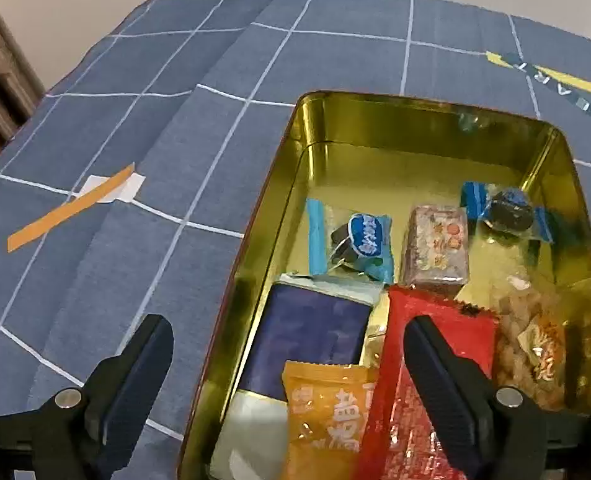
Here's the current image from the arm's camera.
### Is the spot at 92,126 further away from the camera than the gold tin near 420,122? (Y/N)
Y

### Could you work out the distance between the cloth near 72,207 and the dark blue pack near 307,338 (cm)? Leave out the unit.
21.9

### For the red packet near 413,425 and the cloth near 72,207, which is farther from the camera?
cloth

### What depth would a depth sensor at the camera report for the orange packet near 321,430 (cm)? Leave out the unit.
14.5

